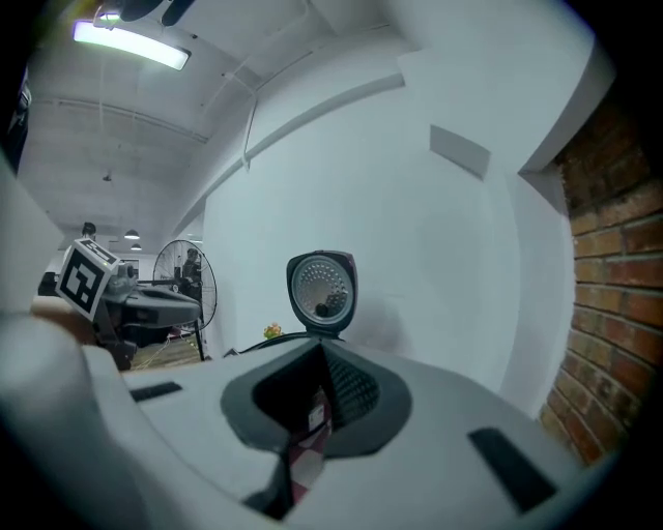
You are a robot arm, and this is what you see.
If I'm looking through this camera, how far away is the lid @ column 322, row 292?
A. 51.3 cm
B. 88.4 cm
A

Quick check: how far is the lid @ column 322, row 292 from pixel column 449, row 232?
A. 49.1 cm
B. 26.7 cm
A

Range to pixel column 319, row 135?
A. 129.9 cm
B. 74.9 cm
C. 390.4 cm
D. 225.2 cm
B

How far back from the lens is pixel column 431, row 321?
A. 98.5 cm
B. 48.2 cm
B

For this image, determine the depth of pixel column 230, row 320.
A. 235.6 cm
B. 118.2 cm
B

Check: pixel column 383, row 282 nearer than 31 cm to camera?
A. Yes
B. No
B

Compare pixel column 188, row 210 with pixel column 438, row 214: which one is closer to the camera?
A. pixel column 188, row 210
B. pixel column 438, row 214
B

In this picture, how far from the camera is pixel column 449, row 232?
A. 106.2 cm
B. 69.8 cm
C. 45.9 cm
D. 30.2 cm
C

